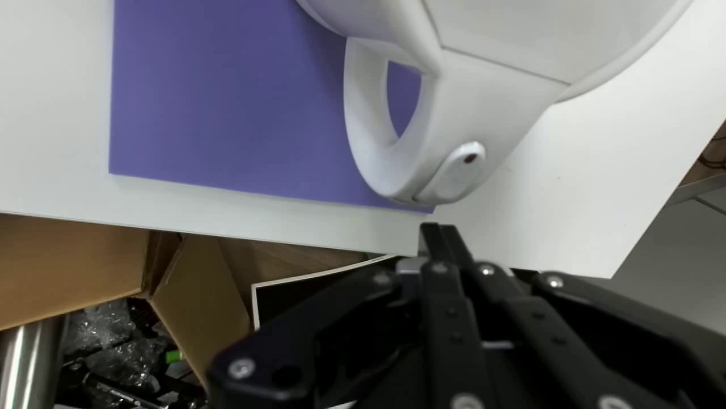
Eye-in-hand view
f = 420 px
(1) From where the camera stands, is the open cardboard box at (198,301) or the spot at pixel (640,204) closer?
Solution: The spot at pixel (640,204) is in front.
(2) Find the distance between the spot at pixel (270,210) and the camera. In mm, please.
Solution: Maybe 335 mm.
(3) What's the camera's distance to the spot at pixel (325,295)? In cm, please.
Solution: The depth is 11.2 cm.
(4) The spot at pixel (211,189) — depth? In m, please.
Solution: Depth: 0.312 m.
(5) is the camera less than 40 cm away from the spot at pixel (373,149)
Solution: Yes
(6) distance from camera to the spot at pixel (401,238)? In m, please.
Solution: About 0.390 m.
